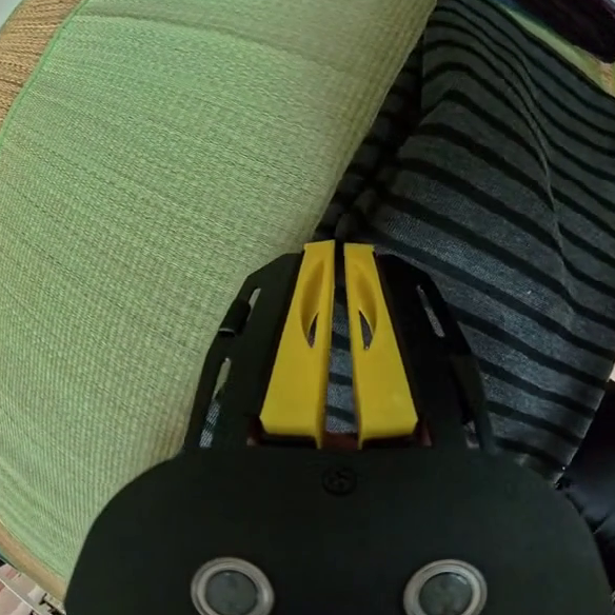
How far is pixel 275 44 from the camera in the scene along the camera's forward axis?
16.6cm

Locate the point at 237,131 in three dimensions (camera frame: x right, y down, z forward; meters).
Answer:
(-0.051, -0.118, 0.177)

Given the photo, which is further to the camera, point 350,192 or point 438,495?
point 350,192

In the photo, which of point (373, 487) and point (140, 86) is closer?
point (373, 487)

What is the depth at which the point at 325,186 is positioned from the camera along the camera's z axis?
18.0 centimetres

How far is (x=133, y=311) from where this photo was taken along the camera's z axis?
0.194m

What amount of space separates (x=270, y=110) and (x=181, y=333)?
0.165 meters

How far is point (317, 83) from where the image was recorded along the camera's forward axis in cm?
17.0

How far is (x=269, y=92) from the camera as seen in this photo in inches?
6.78

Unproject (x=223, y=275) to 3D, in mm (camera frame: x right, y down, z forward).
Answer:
(-55, -20, 189)

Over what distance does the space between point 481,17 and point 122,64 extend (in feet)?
1.002

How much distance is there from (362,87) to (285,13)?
0.328ft

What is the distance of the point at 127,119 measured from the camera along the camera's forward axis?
0.178 metres

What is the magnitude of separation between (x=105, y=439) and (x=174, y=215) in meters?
0.191

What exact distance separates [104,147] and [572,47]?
0.460 meters

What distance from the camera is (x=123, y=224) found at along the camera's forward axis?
18.8 centimetres

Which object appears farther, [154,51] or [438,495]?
[154,51]

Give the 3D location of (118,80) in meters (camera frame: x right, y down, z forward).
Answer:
(-0.168, -0.179, 0.173)

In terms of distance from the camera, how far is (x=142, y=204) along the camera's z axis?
0.186 metres

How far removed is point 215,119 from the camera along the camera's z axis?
0.578ft

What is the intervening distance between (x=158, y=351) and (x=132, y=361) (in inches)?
1.01
